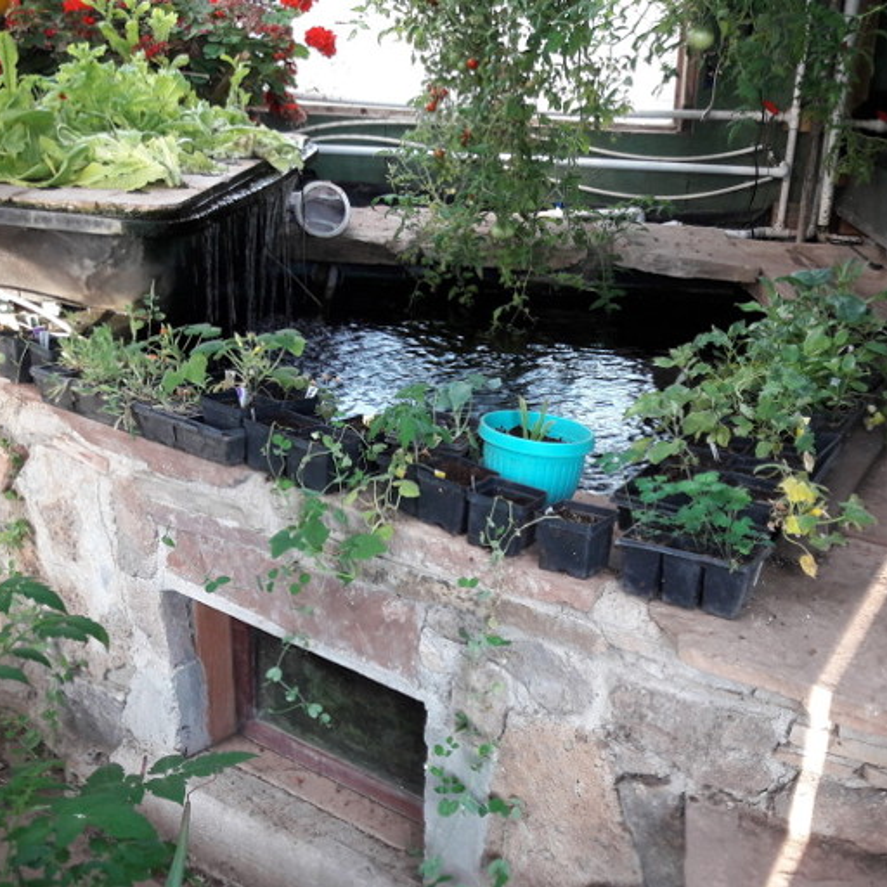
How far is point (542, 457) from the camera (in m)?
2.21
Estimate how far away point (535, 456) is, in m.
2.21
